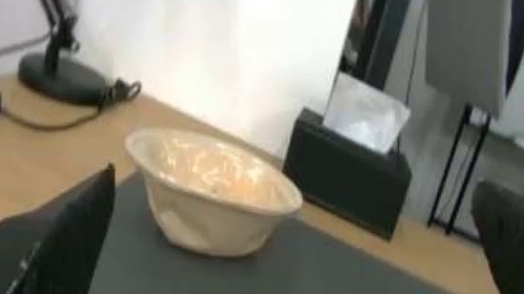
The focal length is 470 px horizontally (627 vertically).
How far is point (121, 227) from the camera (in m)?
0.512
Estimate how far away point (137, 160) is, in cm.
47.7
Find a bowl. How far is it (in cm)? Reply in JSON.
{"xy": [220, 200], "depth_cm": 47.0}
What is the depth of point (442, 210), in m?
2.910
